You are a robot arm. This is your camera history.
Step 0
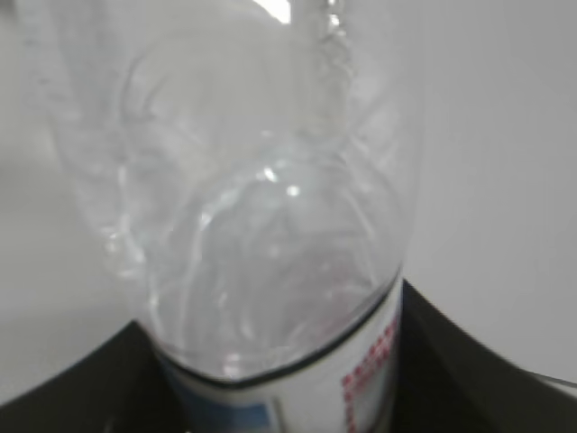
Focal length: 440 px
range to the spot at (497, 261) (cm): 28.4
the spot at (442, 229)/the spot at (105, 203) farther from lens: spot at (442, 229)
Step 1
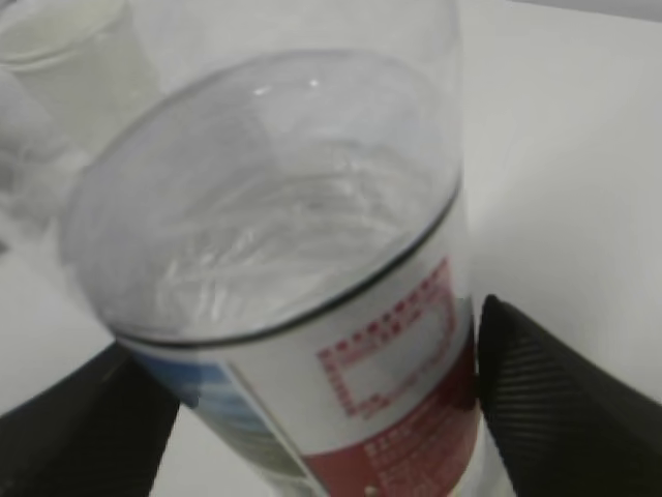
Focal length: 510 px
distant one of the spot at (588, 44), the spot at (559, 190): spot at (588, 44)
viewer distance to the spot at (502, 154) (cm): 24.6
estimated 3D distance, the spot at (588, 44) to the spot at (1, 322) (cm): 33.9
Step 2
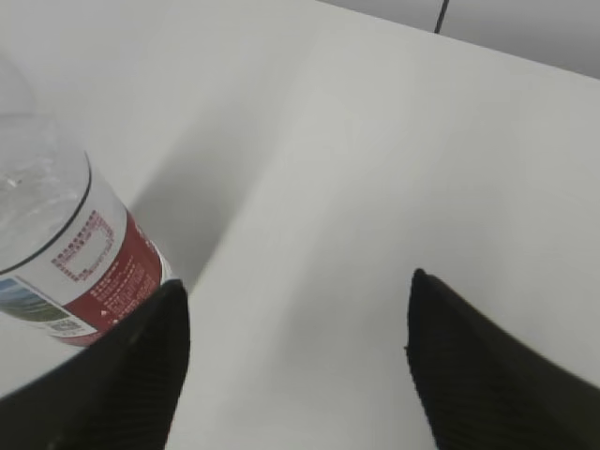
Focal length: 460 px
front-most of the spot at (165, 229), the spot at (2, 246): spot at (2, 246)
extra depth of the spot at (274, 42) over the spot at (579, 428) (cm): 30.2
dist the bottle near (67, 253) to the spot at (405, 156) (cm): 22.0
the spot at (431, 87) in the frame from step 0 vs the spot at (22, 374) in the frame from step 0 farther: spot at (431, 87) in the frame from step 0
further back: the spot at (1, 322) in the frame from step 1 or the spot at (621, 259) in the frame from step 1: spot at (1, 322) in the frame from step 1
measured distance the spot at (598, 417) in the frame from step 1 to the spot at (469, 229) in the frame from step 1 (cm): 14.7
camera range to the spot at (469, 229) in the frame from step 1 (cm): 21.8
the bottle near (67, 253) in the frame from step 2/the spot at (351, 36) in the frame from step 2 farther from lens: spot at (351, 36) in the frame from step 2
